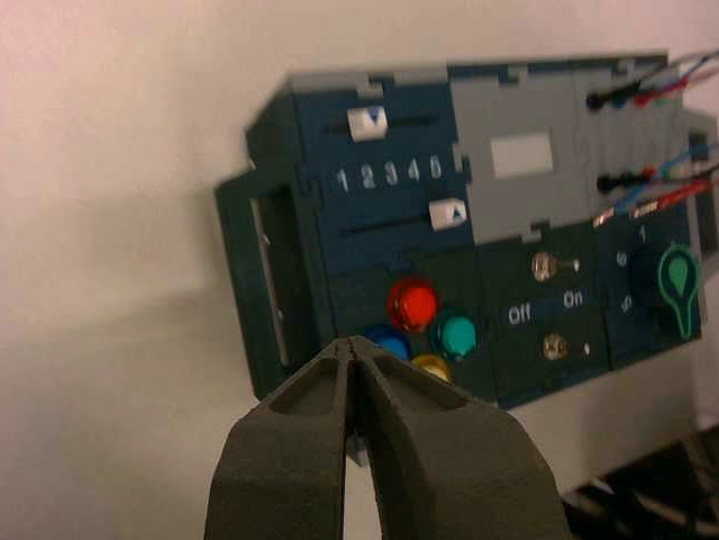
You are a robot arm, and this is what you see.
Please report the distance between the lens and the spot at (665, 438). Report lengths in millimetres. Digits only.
511
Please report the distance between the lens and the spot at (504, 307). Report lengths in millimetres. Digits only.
315
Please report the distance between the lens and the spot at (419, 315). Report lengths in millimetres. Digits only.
278
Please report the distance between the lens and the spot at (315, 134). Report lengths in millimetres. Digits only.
261
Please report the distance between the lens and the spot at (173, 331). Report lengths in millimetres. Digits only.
316
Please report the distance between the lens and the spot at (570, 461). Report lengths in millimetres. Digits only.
457
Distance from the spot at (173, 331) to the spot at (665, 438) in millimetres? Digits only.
490
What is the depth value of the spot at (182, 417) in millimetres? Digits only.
317
